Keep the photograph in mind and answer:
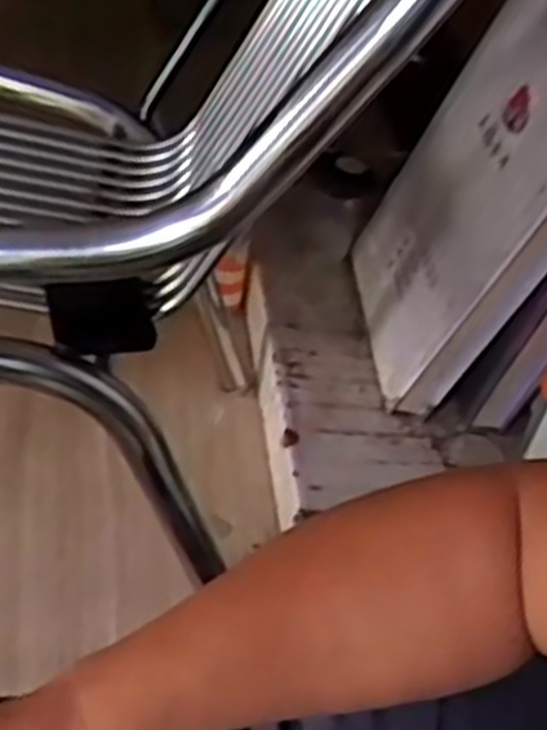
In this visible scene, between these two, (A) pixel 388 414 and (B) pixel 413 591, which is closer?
(B) pixel 413 591

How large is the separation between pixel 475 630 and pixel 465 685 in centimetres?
3.2

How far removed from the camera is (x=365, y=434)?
48.14 inches

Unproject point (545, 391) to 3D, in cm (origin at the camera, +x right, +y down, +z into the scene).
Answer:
(32.4, 3.2, 124.3)

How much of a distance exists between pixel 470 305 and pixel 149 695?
0.836 m

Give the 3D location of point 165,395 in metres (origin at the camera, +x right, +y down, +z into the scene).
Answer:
(-0.137, 0.039, 1.295)

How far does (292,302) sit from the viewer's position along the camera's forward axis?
4.618ft

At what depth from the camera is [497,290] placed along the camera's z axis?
1158 millimetres

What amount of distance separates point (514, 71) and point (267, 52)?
16.08 inches

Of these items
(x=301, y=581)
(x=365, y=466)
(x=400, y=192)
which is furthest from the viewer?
(x=400, y=192)

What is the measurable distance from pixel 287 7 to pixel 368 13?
17.45 inches

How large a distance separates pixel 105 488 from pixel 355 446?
0.981 feet

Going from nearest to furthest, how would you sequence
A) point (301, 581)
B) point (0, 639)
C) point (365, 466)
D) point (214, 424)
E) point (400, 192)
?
point (301, 581) < point (0, 639) < point (365, 466) < point (214, 424) < point (400, 192)

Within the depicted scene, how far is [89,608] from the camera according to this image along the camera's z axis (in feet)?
3.417

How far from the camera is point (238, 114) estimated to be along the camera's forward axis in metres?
0.998

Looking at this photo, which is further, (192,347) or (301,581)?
(192,347)

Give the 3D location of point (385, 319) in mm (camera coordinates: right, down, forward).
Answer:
(144, -59, 1337)

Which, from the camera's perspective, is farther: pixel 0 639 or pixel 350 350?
pixel 350 350

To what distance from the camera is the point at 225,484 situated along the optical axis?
1262 mm

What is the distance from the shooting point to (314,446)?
46.68 inches

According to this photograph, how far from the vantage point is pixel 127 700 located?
1.331 ft

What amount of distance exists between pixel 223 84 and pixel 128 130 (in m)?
0.114

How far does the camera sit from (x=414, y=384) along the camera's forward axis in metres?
1.250
